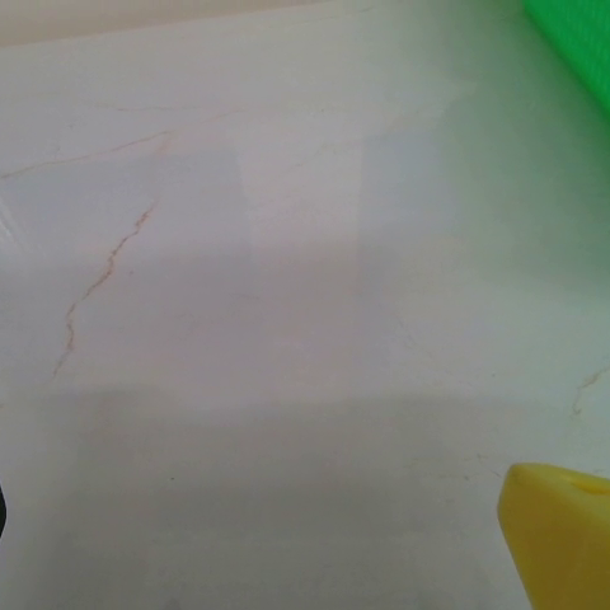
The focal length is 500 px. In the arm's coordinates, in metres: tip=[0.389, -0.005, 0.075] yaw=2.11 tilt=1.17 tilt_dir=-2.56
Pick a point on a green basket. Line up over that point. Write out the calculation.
Green basket: at (600, 34)
Going straight down, the gripper lands at: (273, 570)
Gap right in the image ≈ 0.161 m
Gap up in the image ≈ 0.205 m
Image right, in the arm's axes = (cos(yaw), sin(yaw)) = (cos(2.11), sin(2.11)) = (-0.513, 0.858)
Image up, in the arm's axes = (-sin(yaw), cos(yaw)) = (-0.858, -0.513)
Move = gap right * image right + gap up * image up = 0.161 * (-0.513, 0.858) + 0.205 * (-0.858, -0.513) = (-0.258, 0.033) m
New position = tip + move = (0.389, -0.005) + (-0.258, 0.033) = (0.131, 0.028) m
Distance to move = sqrt((-0.258)^2 + 0.033^2) = 0.260 m
Lined up already (within 0.02 m)? 0.260 >= 0.02, so no
